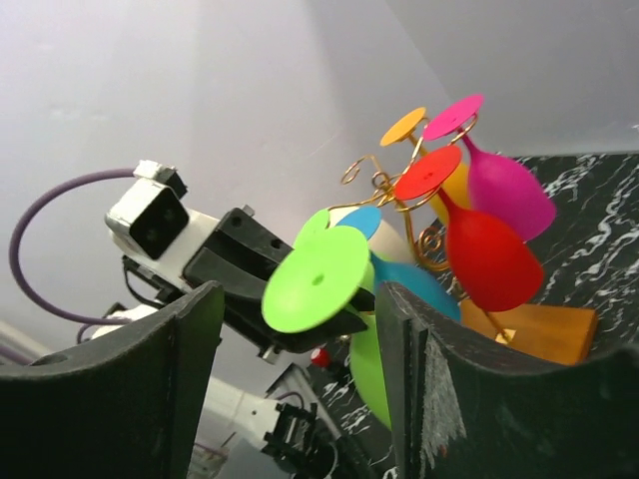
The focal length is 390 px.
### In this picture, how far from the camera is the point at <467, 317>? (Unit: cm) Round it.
65 cm

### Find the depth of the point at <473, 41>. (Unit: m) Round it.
0.79 m

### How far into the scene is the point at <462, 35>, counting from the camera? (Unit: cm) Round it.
80 cm

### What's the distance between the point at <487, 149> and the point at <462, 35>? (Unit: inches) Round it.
12 in

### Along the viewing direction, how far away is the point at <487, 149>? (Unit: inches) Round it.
40 in

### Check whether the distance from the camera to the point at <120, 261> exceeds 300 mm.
Yes

